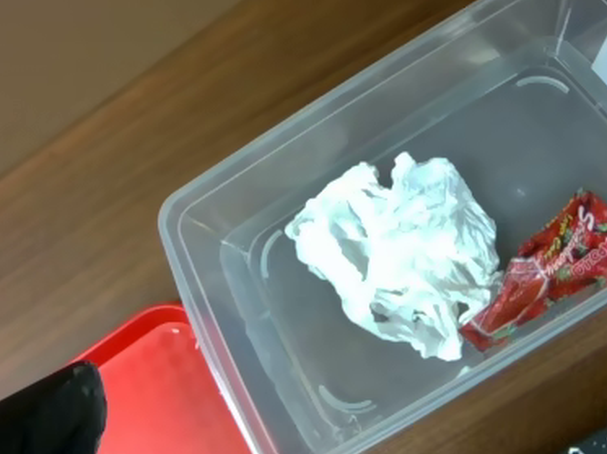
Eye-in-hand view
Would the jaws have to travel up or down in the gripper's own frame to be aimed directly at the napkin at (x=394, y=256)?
down
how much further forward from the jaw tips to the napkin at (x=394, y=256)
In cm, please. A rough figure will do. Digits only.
24
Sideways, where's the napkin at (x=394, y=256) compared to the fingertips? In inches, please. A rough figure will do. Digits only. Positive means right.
+1
